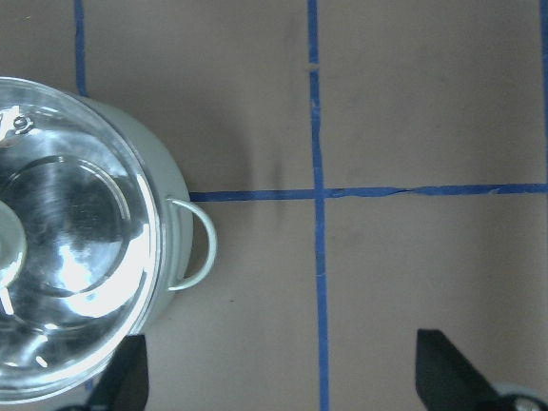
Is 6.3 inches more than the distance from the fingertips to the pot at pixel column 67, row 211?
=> no
